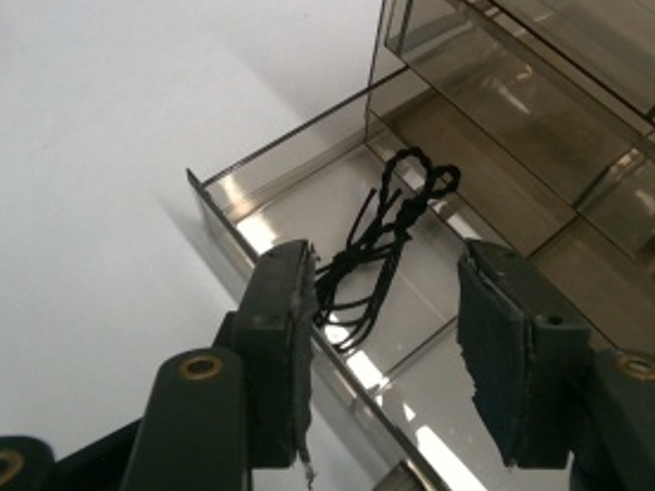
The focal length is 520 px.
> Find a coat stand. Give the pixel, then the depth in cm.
The camera can't see the coat stand from here.
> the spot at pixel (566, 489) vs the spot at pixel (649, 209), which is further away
It's the spot at pixel (566, 489).
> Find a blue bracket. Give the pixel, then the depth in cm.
I don't see a blue bracket.
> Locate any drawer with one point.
(316, 224)
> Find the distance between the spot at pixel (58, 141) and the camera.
Depth: 19.2 cm.
